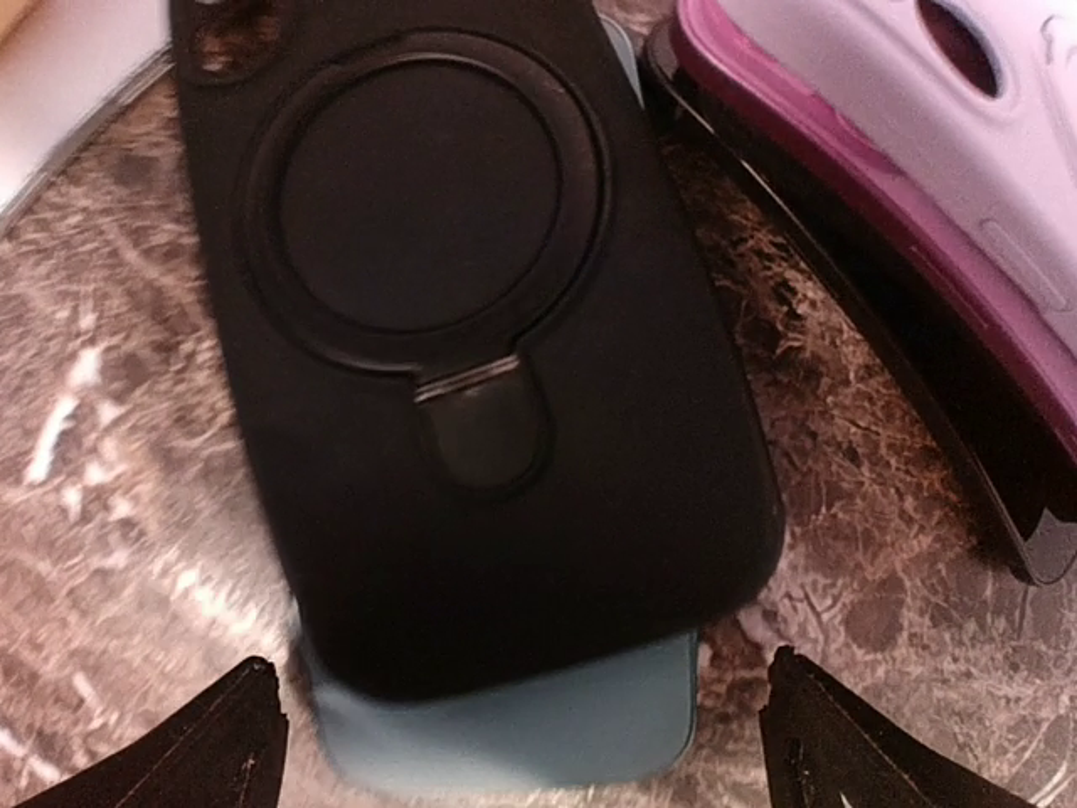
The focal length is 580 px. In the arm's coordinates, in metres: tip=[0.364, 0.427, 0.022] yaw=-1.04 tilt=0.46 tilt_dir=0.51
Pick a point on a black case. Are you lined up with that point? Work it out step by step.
Black case: pixel (498, 421)
Going straight down, the gripper lands at: (525, 698)
Gap right in the picture ≈ -0.003 m
Gap up in the picture ≈ 0.049 m
Picture right, in the arm's axes = (cos(yaw), sin(yaw)) = (cos(-1.04), sin(-1.04)) = (0.506, -0.862)
Picture up, in the arm's axes = (-sin(yaw), cos(yaw)) = (0.862, 0.506)
Move = gap right * picture right + gap up * picture up = -0.003 * (0.506, -0.862) + 0.049 * (0.862, 0.506) = (0.041, 0.027) m
Target = tip + move = (0.364, 0.427) + (0.041, 0.027) = (0.405, 0.454) m
Length of the move = sqrt(0.041^2 + 0.027^2) = 0.049 m
Lined up (within 0.02 m)? 0.049 >= 0.02, so no
